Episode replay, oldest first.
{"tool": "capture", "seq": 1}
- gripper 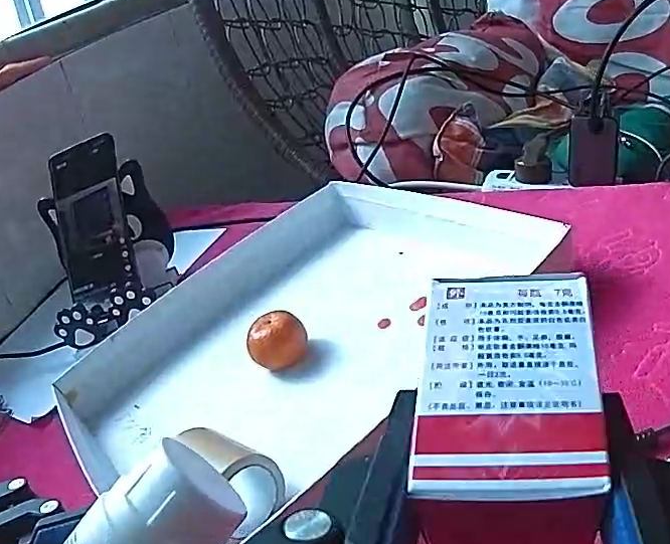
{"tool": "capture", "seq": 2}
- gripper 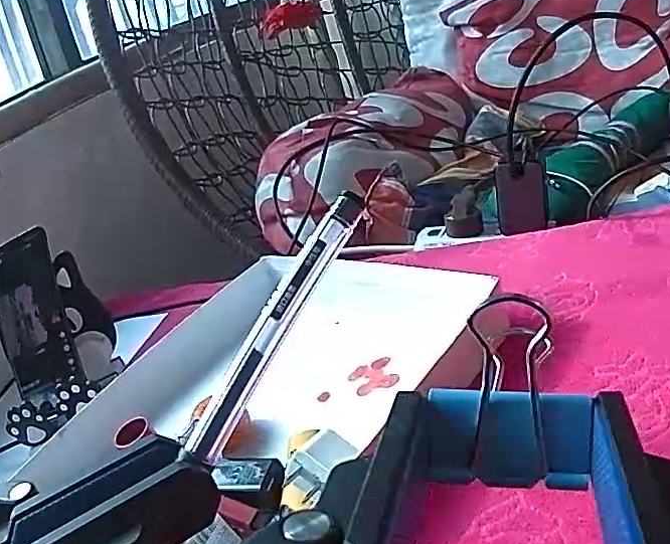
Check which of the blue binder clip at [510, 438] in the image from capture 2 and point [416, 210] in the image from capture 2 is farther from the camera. point [416, 210] in the image from capture 2
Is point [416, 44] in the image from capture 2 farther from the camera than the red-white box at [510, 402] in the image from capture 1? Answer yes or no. yes
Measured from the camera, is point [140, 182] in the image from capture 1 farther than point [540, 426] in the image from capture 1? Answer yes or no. yes
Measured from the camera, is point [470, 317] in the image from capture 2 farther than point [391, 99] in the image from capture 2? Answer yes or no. no
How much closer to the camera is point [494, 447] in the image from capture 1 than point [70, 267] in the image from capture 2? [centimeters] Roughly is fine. 44
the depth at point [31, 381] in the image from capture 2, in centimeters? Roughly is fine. 50
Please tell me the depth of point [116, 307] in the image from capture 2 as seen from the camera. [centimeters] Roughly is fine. 71
